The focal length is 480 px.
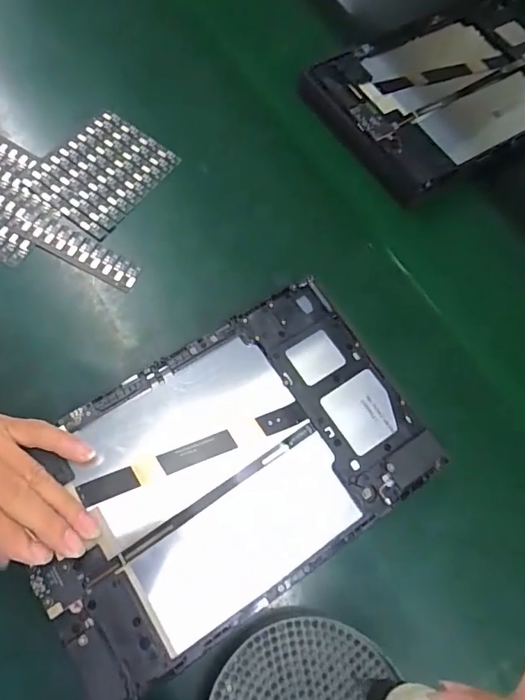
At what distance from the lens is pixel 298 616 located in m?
0.287

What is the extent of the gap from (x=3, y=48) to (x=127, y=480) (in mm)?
921

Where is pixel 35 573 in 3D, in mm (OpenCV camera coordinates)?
(-123, 120, 253)

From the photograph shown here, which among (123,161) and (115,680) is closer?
(115,680)

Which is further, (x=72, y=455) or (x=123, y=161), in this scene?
(x=123, y=161)

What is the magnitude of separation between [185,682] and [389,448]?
0.177 metres

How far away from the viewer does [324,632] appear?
28.5cm

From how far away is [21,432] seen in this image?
0.261m

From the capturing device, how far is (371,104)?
0.404 m

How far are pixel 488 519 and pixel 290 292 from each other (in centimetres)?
19.4

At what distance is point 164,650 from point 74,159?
13.39 inches

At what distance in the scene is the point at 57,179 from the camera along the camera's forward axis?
35.4 cm

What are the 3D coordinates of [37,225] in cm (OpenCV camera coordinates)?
(-16.8, -9.4, 34.0)

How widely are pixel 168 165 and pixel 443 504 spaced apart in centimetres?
31.6

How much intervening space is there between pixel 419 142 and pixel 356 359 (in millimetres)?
204

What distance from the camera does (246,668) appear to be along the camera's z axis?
27.4cm

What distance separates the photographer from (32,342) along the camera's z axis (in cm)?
31.1

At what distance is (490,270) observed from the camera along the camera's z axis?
42.3cm

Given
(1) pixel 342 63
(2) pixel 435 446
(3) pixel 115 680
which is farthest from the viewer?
(1) pixel 342 63

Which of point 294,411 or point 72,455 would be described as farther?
point 294,411

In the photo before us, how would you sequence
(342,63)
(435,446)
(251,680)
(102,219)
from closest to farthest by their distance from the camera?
(251,680) < (435,446) < (102,219) < (342,63)

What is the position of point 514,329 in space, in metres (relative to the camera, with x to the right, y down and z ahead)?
(0.200, -0.018, 0.410)

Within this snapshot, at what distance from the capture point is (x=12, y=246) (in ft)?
1.099
